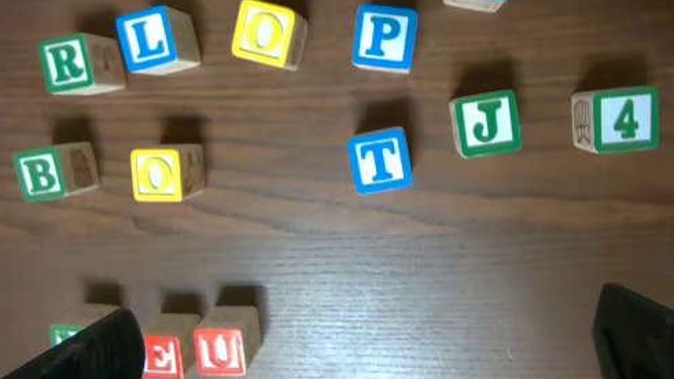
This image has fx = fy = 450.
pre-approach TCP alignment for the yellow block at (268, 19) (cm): left: 5, up: 5
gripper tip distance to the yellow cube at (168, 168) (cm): 19
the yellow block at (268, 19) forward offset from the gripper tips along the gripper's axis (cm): 17
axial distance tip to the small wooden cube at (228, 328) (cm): 13
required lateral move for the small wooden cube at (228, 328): left
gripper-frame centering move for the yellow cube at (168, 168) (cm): left: 11, down: 3
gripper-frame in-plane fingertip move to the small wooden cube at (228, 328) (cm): left: 8, down: 12
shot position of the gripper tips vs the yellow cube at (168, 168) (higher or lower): lower
